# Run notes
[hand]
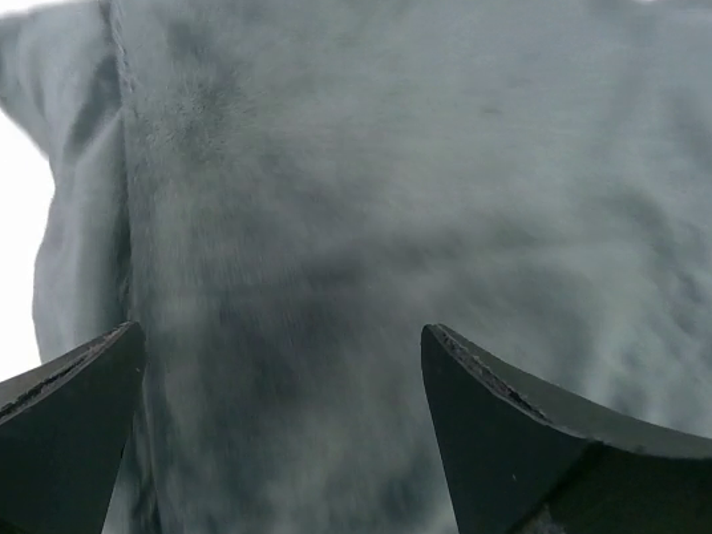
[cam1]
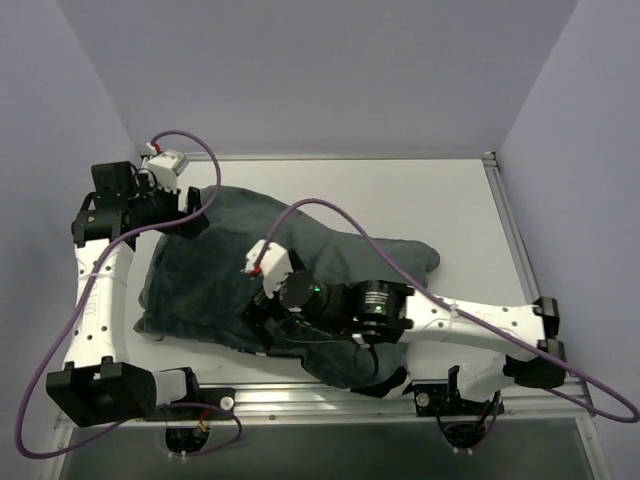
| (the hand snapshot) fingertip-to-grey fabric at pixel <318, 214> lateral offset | Right: 1 cm |
